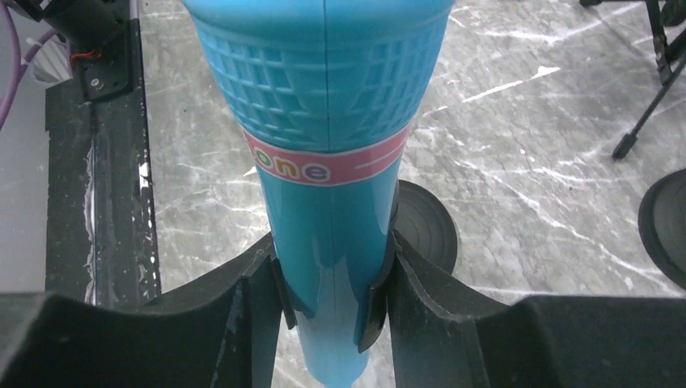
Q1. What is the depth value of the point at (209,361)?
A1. ~0.066 meters.

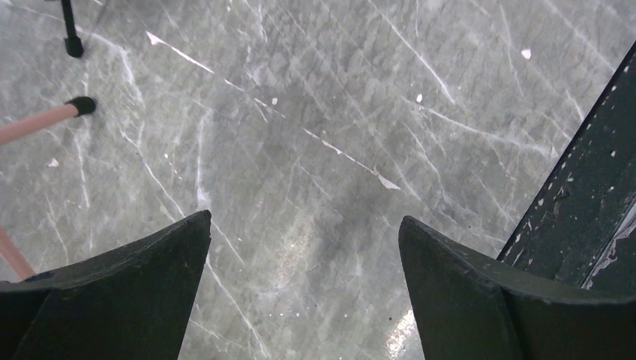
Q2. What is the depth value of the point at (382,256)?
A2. ~0.296 meters.

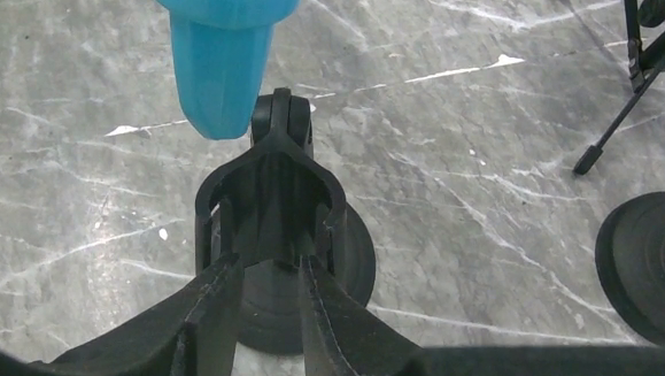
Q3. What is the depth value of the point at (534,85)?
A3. ~0.405 meters.

